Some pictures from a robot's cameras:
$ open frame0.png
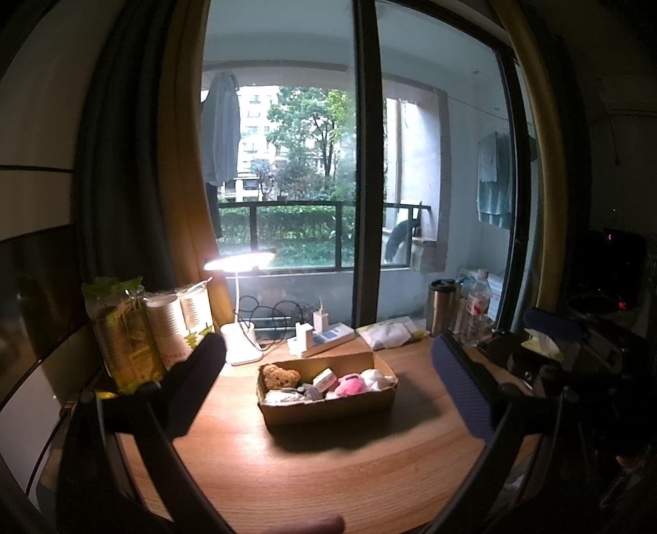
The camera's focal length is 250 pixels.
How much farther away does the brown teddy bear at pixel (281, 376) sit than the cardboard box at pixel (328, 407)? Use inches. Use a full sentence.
The depth of the brown teddy bear at pixel (281, 376) exceeds that of the cardboard box at pixel (328, 407) by 3.0 inches.
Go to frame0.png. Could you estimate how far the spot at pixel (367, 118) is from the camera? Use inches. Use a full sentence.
The distance from the camera to the spot at pixel (367, 118) is 27.2 inches.
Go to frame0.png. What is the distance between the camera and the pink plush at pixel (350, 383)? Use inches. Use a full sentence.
In camera coordinates, the pink plush at pixel (350, 383) has a depth of 17.1 inches.
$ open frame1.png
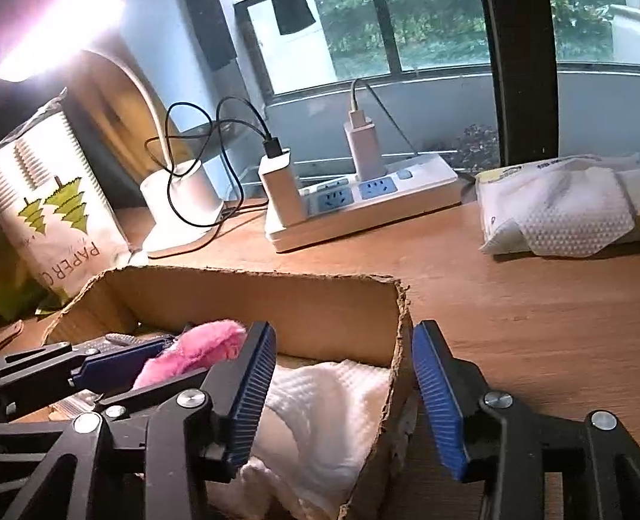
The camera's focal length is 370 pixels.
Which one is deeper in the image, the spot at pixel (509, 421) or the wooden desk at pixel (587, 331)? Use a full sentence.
As for the wooden desk at pixel (587, 331) and the spot at pixel (509, 421), the farther away is the wooden desk at pixel (587, 331).
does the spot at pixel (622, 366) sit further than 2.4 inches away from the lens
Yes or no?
Yes
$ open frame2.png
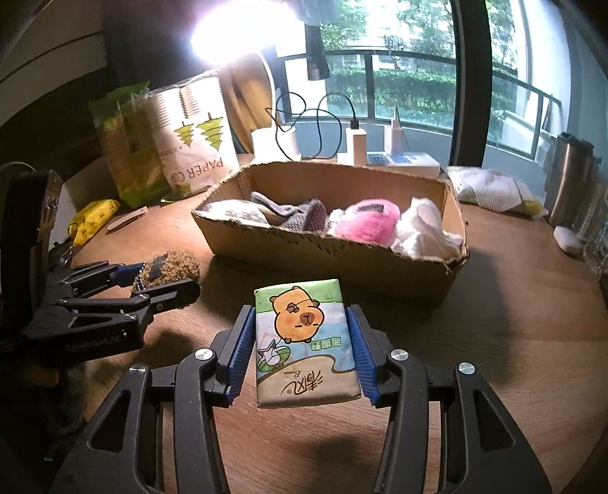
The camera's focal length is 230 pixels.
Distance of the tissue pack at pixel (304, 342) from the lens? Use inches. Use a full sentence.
The depth at the tissue pack at pixel (304, 342) is 4.0 inches.
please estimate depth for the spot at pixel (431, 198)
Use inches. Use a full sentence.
The z-distance from the camera to the spot at pixel (431, 198) is 9.2 inches.
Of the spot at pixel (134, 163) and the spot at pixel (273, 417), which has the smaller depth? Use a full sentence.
Between the spot at pixel (134, 163) and the spot at pixel (273, 417), the one that comes first in depth is the spot at pixel (273, 417).
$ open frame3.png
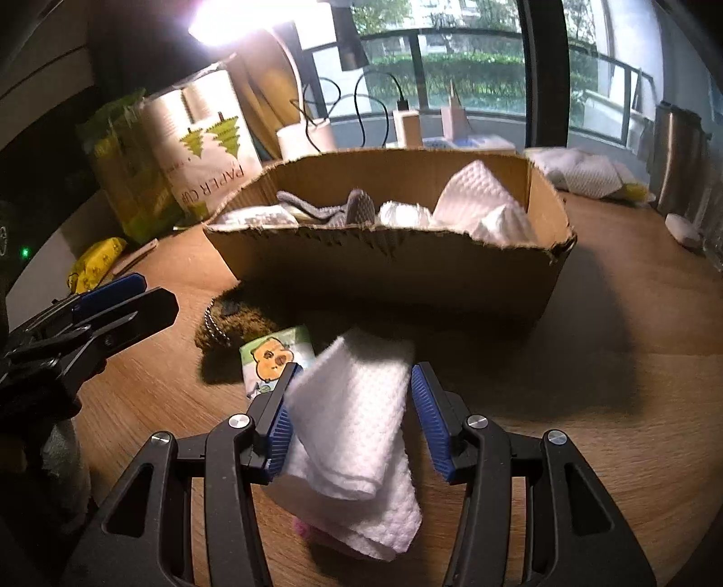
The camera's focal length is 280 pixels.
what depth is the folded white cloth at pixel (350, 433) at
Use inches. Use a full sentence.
The range from the camera to the folded white cloth at pixel (350, 433) is 4.0 inches.
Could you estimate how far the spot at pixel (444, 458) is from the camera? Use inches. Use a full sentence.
In this image, the depth of the spot at pixel (444, 458) is roughly 2.8 inches.
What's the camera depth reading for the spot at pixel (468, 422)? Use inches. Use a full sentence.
Relative to the camera, the spot at pixel (468, 422) sits at a depth of 2.9 inches.
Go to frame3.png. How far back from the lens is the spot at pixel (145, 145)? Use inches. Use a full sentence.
Judging by eye, the spot at pixel (145, 145) is 11.3 inches from the camera.
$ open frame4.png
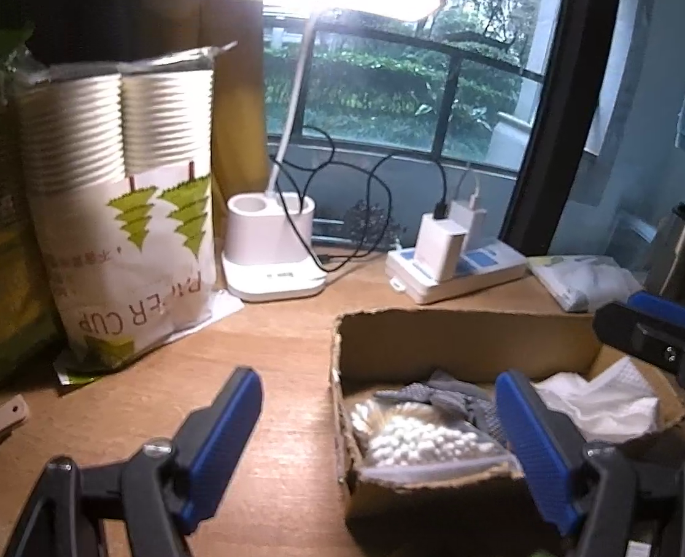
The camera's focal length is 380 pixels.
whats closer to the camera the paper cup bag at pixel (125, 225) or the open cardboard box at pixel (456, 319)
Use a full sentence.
Comparing the paper cup bag at pixel (125, 225) and the open cardboard box at pixel (456, 319), the smaller distance from the camera belongs to the paper cup bag.
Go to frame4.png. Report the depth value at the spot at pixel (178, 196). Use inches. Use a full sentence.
Seen from the camera, the spot at pixel (178, 196) lies at a depth of 9.4 inches.
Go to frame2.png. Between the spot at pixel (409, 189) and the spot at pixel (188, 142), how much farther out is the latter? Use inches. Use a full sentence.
The distance from the camera to the spot at pixel (188, 142) exceeds that to the spot at pixel (409, 189) by 4.0 inches.
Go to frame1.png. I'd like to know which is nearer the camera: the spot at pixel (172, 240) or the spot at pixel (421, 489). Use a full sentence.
Looking at the spot at pixel (172, 240) and the spot at pixel (421, 489), the camera sits closer to the spot at pixel (421, 489).
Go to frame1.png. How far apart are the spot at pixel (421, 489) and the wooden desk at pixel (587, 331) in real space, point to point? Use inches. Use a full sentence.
The real-world distance between the spot at pixel (421, 489) and the wooden desk at pixel (587, 331) is approximately 5.5 inches.
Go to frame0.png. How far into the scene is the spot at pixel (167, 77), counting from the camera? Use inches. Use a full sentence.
From the lens, the spot at pixel (167, 77) is about 14.6 inches away.
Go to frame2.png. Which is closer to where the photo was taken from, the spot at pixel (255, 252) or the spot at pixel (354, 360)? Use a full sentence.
Between the spot at pixel (255, 252) and the spot at pixel (354, 360), the lens is nearest to the spot at pixel (354, 360).
